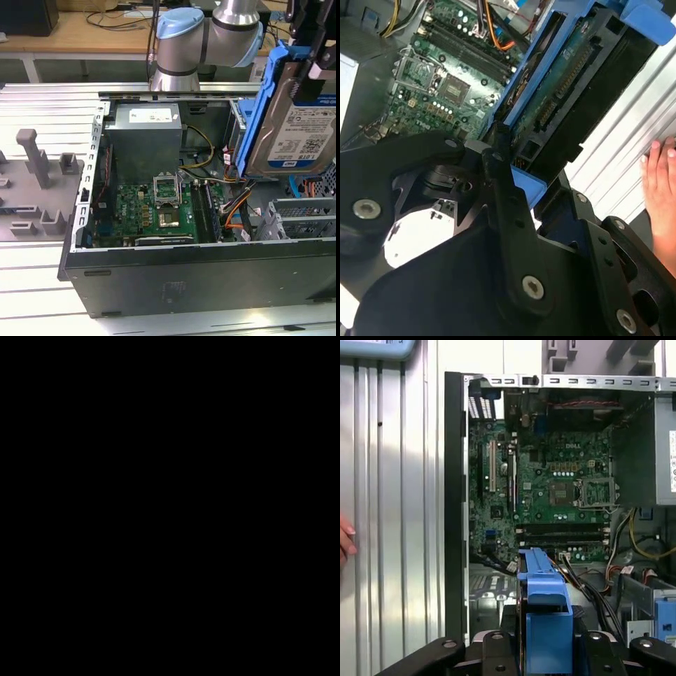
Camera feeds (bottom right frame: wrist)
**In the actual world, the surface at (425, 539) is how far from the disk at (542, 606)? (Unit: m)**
About 0.407 m.

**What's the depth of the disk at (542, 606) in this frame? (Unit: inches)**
I'd estimate 5.0 in.

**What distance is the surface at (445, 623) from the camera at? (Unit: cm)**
That's 32.0 cm.

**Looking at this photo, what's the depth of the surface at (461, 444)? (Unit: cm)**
The depth is 32.8 cm.

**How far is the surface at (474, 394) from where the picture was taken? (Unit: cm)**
36.7 cm from the camera.

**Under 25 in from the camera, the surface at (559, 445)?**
yes

